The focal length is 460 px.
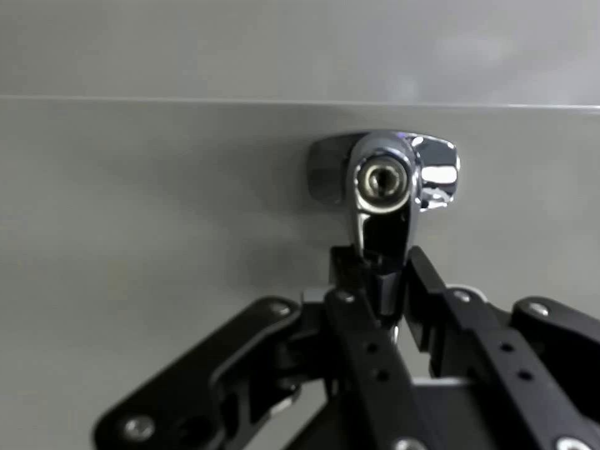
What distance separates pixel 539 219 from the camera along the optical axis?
0.609 ft

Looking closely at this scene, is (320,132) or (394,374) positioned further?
(320,132)

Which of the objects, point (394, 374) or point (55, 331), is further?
point (55, 331)

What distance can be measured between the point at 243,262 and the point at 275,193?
3.2cm

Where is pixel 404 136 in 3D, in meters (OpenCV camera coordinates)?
(0.038, -0.032, 0.168)

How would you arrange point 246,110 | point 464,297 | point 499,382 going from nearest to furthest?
point 499,382 < point 464,297 < point 246,110

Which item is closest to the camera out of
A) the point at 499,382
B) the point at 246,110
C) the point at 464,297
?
the point at 499,382

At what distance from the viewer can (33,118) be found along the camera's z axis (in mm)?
181

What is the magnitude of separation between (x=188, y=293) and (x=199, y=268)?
0.01m

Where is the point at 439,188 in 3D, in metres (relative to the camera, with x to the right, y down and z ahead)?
(0.052, -0.014, 0.174)

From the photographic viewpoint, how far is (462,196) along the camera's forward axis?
0.607 feet

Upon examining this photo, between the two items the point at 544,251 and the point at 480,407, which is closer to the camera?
the point at 480,407

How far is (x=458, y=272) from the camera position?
190mm

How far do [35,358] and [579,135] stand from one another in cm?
24.4

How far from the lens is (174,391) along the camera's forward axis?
0.09 metres

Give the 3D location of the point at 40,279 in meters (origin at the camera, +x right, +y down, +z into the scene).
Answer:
(-0.111, 0.023, 0.194)

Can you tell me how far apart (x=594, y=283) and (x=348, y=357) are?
5.72 inches

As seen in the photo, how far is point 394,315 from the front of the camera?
0.16 meters

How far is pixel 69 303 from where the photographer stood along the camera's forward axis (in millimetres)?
196

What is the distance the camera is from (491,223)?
0.612 ft

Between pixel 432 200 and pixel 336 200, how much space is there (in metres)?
0.04

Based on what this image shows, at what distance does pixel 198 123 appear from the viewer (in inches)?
7.11

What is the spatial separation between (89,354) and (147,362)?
26 mm
